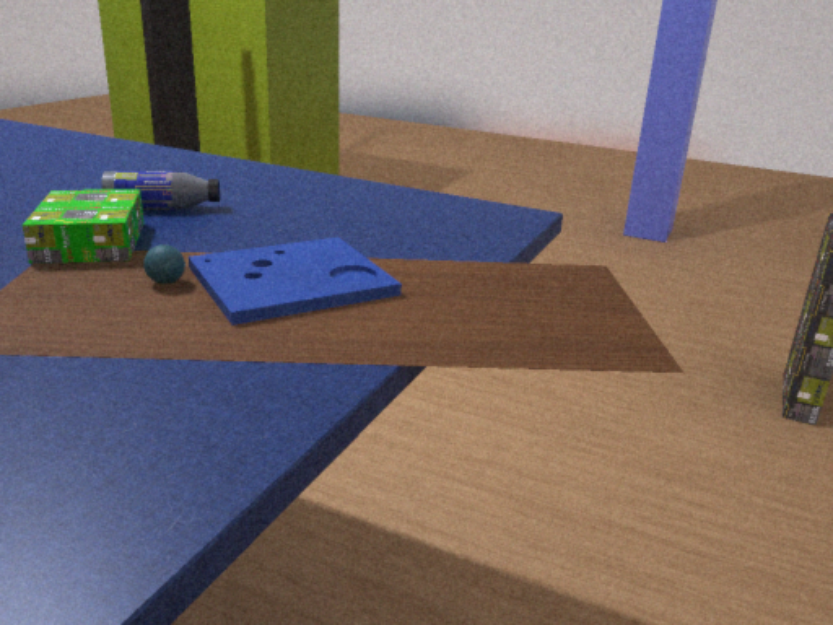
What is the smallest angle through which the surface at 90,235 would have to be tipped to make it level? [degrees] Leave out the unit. 90
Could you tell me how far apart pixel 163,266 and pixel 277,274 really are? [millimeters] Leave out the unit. 111
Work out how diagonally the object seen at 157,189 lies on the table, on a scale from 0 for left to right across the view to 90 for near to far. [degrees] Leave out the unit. 10
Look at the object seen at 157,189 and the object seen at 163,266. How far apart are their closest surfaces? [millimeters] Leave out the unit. 221
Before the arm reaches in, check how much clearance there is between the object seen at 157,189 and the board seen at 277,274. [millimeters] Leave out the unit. 190
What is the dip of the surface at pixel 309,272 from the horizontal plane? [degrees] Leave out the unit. 0
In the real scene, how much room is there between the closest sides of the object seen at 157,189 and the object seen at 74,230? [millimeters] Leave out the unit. 43
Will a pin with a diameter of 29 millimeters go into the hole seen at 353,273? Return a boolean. true
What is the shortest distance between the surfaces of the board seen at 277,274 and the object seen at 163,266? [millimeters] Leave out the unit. 12
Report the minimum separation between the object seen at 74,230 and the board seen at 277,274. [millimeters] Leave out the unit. 69
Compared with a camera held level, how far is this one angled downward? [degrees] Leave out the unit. 24
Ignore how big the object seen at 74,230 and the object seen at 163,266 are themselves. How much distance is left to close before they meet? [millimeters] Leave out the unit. 60
